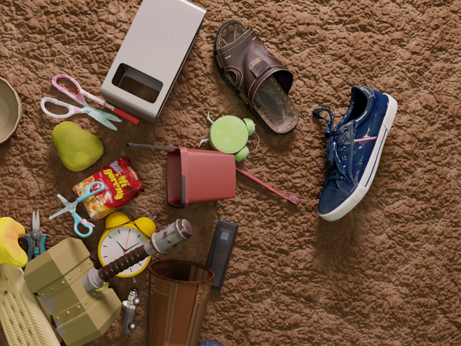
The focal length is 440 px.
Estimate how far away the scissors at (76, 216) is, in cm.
86.6
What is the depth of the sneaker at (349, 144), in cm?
91.2
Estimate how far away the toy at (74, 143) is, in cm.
90.5
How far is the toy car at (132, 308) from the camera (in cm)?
91.7
